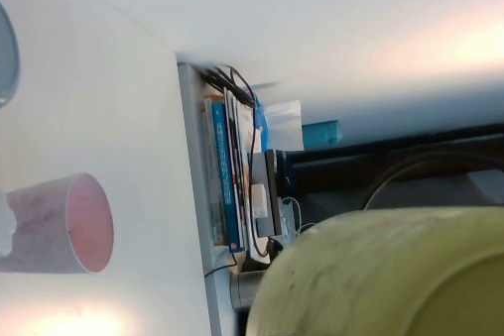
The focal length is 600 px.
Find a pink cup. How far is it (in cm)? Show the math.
Location: (63, 236)
Endpoints: (47, 181), (47, 272)
Size in pixels = 272 - 181 = 91 px
Real size ≈ 7.0 cm
Depth = focal length * real size / size in pixels = 600 * 7.0 / 91 = 46.2 cm
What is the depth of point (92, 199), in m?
0.491
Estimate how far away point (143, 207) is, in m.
0.861
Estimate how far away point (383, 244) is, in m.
0.122
